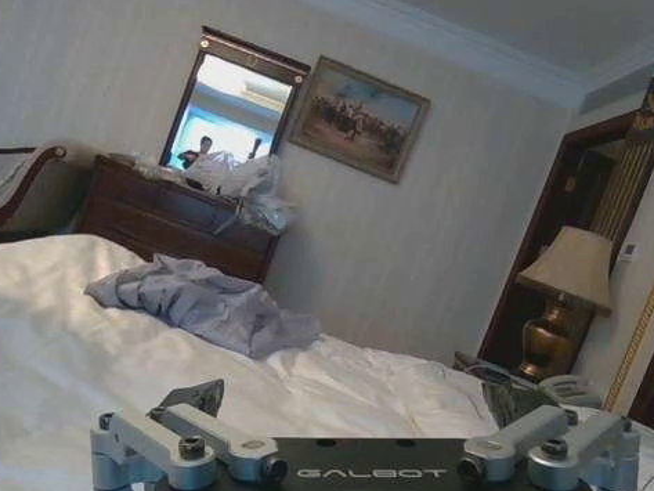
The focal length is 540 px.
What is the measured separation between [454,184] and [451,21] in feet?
3.516

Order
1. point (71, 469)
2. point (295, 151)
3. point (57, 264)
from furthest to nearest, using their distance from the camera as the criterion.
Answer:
1. point (295, 151)
2. point (57, 264)
3. point (71, 469)

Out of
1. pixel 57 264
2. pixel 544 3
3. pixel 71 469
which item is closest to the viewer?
pixel 71 469

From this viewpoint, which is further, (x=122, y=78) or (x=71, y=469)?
(x=122, y=78)

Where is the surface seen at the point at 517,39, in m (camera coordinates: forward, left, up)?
(3.526, -1.230, 1.329)

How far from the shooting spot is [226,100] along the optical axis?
3.627 metres

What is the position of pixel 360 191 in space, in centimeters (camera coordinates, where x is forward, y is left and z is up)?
(372.3, -22.6, 36.6)

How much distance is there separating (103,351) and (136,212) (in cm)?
249.5

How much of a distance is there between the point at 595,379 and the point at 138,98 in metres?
3.172

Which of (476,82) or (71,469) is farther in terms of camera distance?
(476,82)

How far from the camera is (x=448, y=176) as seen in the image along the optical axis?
3742 millimetres

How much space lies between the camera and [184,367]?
0.911 metres

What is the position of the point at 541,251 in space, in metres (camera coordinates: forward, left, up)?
(3.633, -1.439, -0.038)

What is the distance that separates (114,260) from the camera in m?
1.585

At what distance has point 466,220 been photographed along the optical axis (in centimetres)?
375.8

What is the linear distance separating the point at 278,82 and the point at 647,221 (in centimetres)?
234.7

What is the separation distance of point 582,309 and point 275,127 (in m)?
2.197

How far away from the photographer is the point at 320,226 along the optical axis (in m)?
3.723

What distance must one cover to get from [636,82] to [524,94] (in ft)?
2.674

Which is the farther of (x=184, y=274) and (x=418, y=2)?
(x=418, y=2)

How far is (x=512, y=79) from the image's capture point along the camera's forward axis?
3.730 metres

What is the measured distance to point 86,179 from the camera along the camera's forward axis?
3.365 meters

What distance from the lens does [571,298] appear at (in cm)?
235.0
